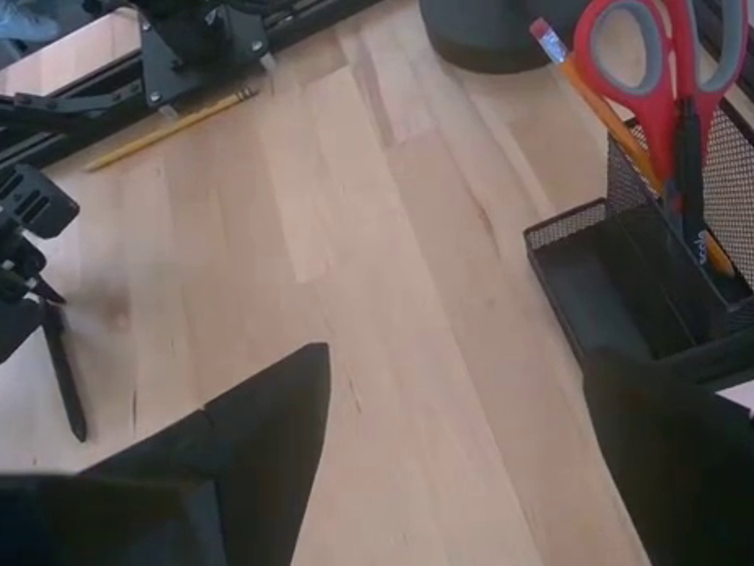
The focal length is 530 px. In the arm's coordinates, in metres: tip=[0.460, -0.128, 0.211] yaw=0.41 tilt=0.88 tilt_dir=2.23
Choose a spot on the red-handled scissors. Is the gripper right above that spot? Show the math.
Red-handled scissors: pixel (648, 97)
Spot straight below the gripper: (541, 497)
Error right in the image ≈ 0.071 m
Error up in the image ≈ 0.147 m
Image right, in the arm's axes = (cos(yaw), sin(yaw)) = (cos(0.41), sin(0.41)) = (0.917, 0.399)
Image up, in the arm's axes = (-sin(yaw), cos(yaw)) = (-0.399, 0.917)
Move = error right * image right + error up * image up = 0.071 * (0.917, 0.399) + 0.147 * (-0.399, 0.917) = (0.006, 0.163) m
Goal = tip + move = (0.460, -0.128) + (0.006, 0.163) = (0.466, 0.035) m
Distance to move = sqrt(0.006^2 + 0.163^2) = 0.163 m
Lined up (within 0.02 m)? 0.163 >= 0.02, so no
